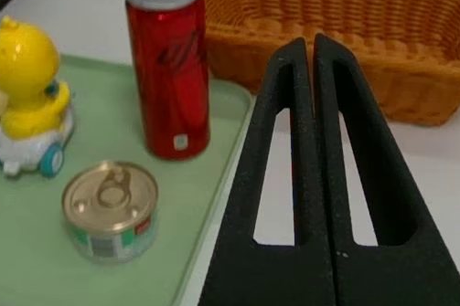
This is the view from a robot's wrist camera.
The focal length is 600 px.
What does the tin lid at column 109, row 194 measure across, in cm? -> 6.3
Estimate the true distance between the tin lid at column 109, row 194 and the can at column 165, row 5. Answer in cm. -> 13.5
